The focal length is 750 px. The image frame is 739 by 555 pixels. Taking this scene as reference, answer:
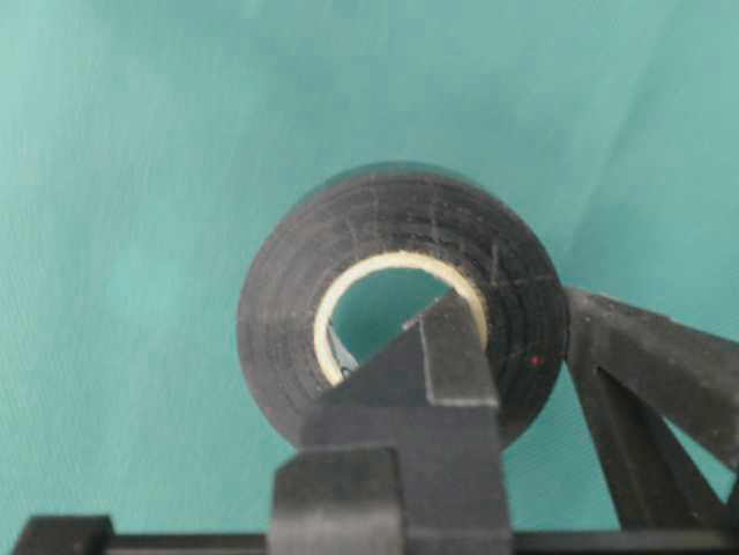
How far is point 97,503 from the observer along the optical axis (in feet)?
0.65

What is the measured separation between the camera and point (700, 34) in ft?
0.74

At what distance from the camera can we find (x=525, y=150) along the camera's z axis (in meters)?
0.22

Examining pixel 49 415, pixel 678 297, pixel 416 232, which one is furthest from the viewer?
pixel 678 297

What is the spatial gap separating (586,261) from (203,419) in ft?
0.38

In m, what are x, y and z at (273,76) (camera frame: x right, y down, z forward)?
(-0.026, -0.059, 0.210)

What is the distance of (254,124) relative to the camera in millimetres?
209

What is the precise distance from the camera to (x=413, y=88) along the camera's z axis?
21.5 cm

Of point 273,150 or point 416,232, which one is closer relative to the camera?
point 416,232

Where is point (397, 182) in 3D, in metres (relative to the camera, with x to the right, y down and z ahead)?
(0.007, -0.021, 0.151)

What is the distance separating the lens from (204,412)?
202mm

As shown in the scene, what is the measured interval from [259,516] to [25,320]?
0.265ft

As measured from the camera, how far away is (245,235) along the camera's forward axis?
0.677 ft

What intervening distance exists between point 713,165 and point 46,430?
20.4 cm

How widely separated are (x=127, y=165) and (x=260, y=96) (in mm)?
41

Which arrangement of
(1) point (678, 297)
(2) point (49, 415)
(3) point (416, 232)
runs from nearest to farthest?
(3) point (416, 232), (2) point (49, 415), (1) point (678, 297)

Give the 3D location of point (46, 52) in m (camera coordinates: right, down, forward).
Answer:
(-0.086, -0.064, 0.203)

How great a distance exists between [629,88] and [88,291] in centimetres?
16.6

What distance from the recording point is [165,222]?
0.669ft

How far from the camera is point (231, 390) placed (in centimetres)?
20.3

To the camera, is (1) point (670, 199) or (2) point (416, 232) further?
(1) point (670, 199)

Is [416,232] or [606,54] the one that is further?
[606,54]

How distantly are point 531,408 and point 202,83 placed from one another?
0.410 feet
